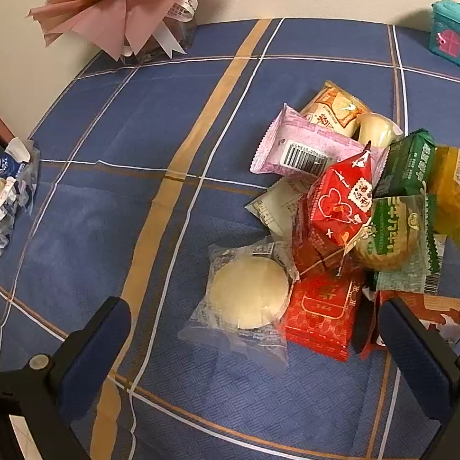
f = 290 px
Query: From the camera's view, which side of the round pale bun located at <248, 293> should you push, right or left, to slide it away from the red packet located at <319, 319>?
Result: right
Query: If paper is unrolled rightward across the image from beyond both, which of the red packet located at <319, 319> or the round pale bun vanishes under it second?
Result: the red packet
